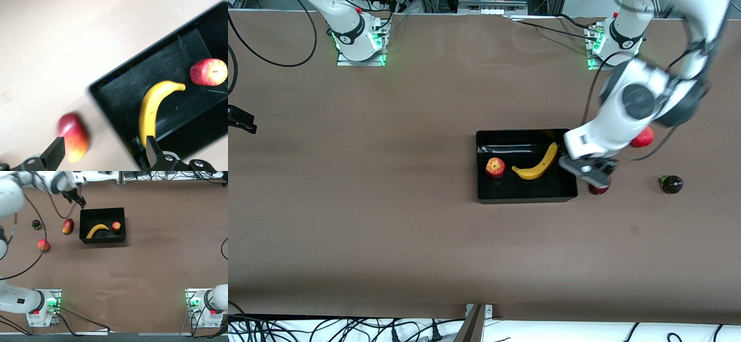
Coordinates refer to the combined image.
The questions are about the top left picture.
For the fingertips to be even with the banana at pixel <151, 110>, the arm must advance 0.171 m.
The banana at pixel <151, 110> is positioned to the gripper's right.
